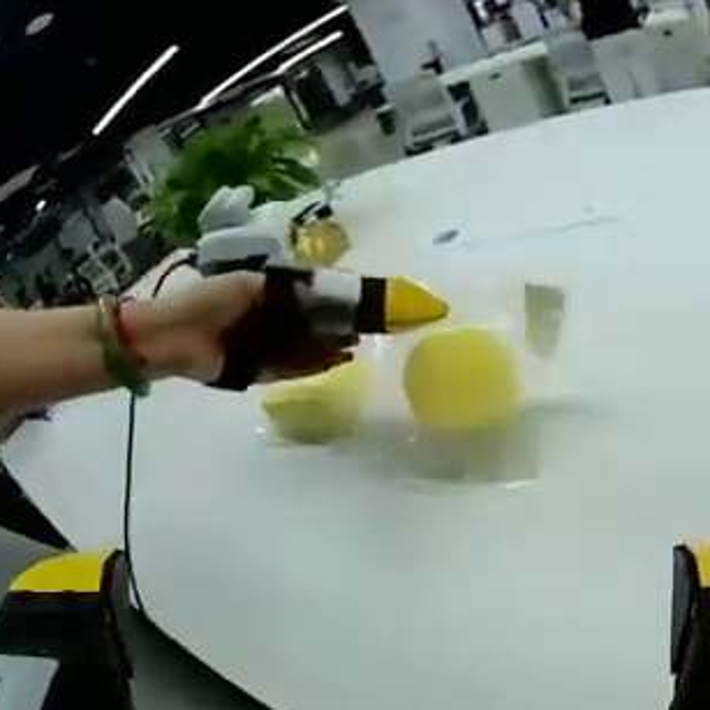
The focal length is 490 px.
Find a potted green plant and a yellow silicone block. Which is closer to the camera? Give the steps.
Potted green plant: at (253, 153), depth ≈ 85.7 cm
Yellow silicone block: at (459, 366), depth ≈ 34.2 cm
Compare the depths: 34.2 < 85.7
Closer to the camera: yellow silicone block
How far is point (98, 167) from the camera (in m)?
4.466
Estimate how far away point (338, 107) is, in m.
5.146
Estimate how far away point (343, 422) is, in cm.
43.4
